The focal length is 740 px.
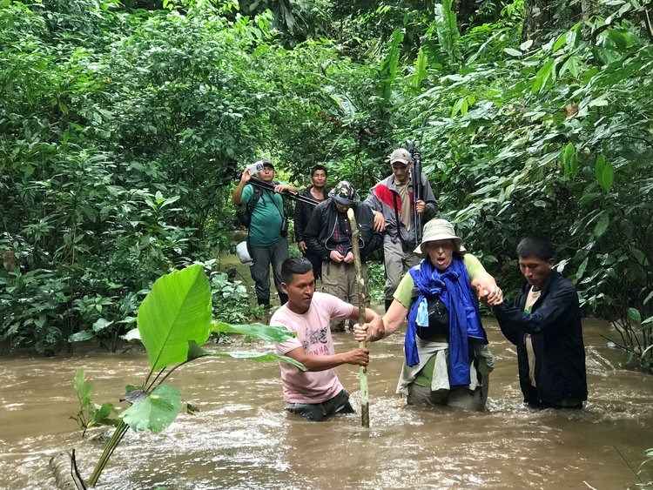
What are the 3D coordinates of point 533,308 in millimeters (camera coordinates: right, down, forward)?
(1419, 436, 5074)

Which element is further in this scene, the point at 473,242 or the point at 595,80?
the point at 473,242

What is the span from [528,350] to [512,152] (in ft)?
5.28

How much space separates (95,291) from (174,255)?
122 centimetres

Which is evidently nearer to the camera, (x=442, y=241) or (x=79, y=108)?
(x=442, y=241)

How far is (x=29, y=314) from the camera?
754 centimetres

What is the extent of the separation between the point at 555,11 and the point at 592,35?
5120mm

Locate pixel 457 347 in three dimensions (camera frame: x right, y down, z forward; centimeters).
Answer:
(90, 70, 507)

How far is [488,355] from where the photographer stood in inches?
205

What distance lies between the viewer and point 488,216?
891 cm

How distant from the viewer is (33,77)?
823 centimetres

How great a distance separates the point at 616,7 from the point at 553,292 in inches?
113

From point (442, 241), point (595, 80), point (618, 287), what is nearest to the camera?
point (595, 80)

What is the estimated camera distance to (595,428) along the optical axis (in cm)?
482

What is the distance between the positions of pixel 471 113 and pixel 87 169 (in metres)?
4.12

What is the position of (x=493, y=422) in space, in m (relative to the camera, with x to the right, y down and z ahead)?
(1.12, 1.20, 4.98)

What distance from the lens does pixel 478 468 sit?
163 inches

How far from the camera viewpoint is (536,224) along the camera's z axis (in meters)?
8.67

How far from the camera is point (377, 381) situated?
6.81m

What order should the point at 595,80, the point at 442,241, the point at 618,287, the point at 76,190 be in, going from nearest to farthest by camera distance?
the point at 595,80, the point at 442,241, the point at 618,287, the point at 76,190

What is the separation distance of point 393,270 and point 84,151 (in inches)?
148

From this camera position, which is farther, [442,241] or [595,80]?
[442,241]

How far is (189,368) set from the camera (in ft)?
24.5
